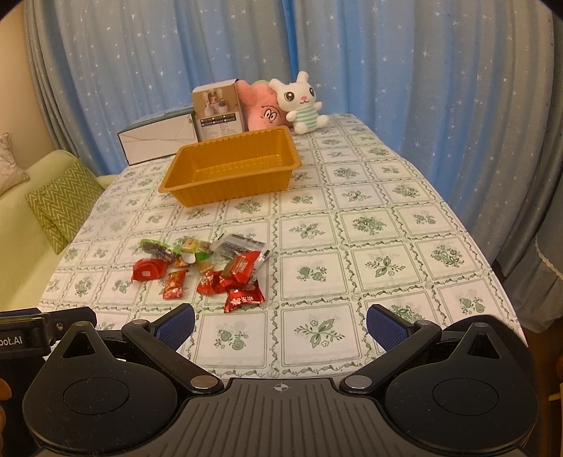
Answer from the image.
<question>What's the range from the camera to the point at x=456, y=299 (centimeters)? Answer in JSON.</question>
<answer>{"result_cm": 27.6}</answer>
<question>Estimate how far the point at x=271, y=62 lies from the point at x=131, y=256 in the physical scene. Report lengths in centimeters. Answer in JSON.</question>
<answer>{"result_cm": 77.2}</answer>
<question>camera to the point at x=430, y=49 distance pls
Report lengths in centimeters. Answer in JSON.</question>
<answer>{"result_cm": 61.5}</answer>
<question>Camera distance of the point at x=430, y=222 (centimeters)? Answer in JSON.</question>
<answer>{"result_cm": 38.8}</answer>
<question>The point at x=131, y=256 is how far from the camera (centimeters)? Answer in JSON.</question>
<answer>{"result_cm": 41.8}</answer>
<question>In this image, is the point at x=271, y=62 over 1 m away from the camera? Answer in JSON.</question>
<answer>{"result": false}</answer>
